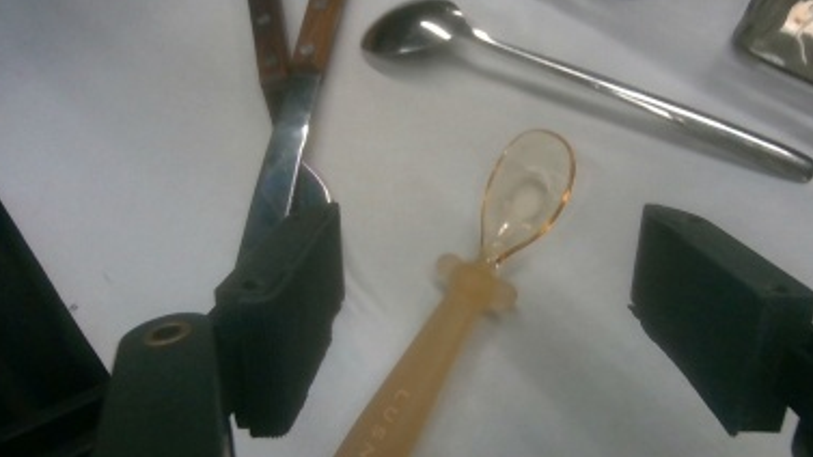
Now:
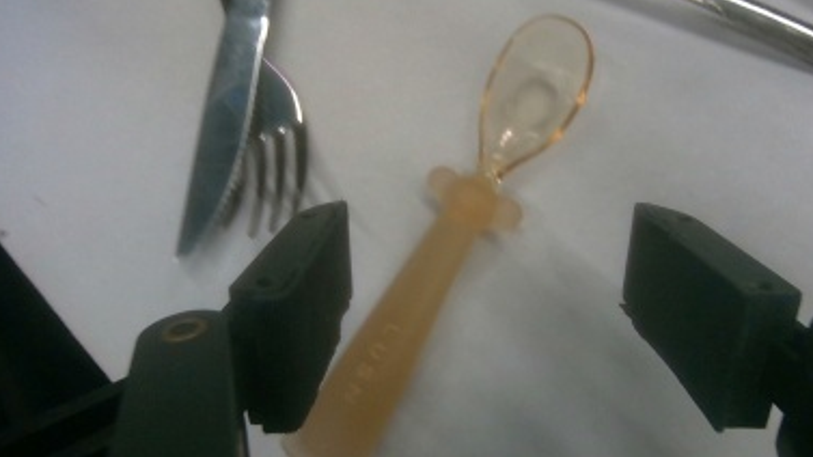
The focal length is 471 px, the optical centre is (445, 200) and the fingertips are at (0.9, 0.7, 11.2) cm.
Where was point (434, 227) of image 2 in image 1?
[441, 305]
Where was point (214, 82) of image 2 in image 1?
[262, 179]
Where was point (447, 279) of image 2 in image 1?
[452, 351]
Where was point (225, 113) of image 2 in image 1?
[269, 206]
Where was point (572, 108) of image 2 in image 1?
[559, 204]
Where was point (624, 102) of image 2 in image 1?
[604, 199]
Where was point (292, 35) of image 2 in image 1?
[326, 142]
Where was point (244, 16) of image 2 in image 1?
[289, 127]
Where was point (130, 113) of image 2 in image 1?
[189, 206]
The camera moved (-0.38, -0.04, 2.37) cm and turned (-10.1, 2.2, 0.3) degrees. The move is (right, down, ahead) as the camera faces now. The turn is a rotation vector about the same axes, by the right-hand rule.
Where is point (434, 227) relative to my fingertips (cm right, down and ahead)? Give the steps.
Match in image 1: (441, 305)
Lens distortion: small
With the camera's turn undone = (441, 305) rotated by (10.1, -2.2, -0.3) degrees = (423, 220)
Parallax in x = 423 - 434 = -11 px
Pixels from centre = 423 - 445 = -22 px
Depth = (focal length * move right - pixels from centre * move ahead) / parallax = (471 * (-0.38) - (-22) * 2.37) / (-11) = (-178.98 - (-52.14)) / (-11) = -126.84 / (-11) = 11.5 cm
Right of the camera = (x - centre x) * depth / focal length = (434 - 445) * 11.5 / 471 = -0.3 cm
Down from the camera = (y - centre y) * depth / focal length = (227 - 200) * 11.5 / 471 = 0.7 cm
Offset = (right, down, depth) - fingertips = (-0.3, 0.7, 11.5) - (0.9, 0.7, 11.2) = (-1.2, 0.0, 0.3) cm
If I closed now, would that point be between the fingertips? yes
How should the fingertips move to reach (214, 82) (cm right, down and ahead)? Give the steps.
Match in image 1: (262, 179)
Lens distortion: small
With the camera's turn undone = (262, 179) rotated by (10.1, -2.2, -0.3) degrees = (236, 94)
Parallax in x = 236 - 214 = 22 px
Pixels from centre = 236 - 445 = -209 px
Depth = (focal length * move right - pixels from centre * move ahead) / parallax = (471 * (-0.38) - (-209) * 2.37) / 22 = (-178.98 - (-495.33)) / 22 = 316.35 / 22 = 14.4 cm
Right of the camera = (x - centre x) * depth / focal length = (214 - 445) * 14.4 / 471 = -7.1 cm
Down from the camera = (y - centre y) * depth / focal length = (82 - 200) * 14.4 / 471 = -3.6 cm
Offset = (right, down, depth) - fingertips = (-7.1, -3.6, 14.4) - (0.9, 0.7, 11.2) = (-8.0, -4.3, 3.2) cm
If I closed now, would that point be between the fingertips? no
